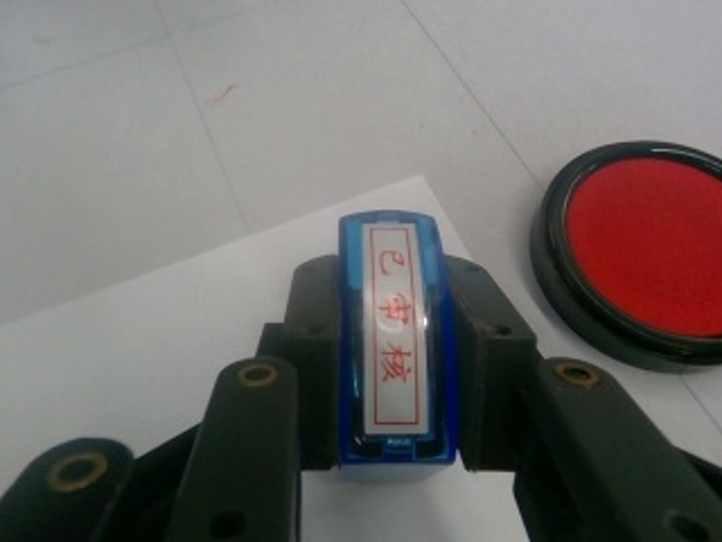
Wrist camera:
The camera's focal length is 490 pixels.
The distance from the camera to the blue stamp @ column 395, row 339 is 87 millimetres.
Taking depth into account, point column 233, row 147 and point column 34, row 213 are 68 millimetres apart.
Of the two, point column 233, row 147 and point column 653, row 276, the one nearest the camera is point column 653, row 276.
Of the pair point column 492, row 497 and point column 181, row 186, the one farther out is point column 181, row 186.
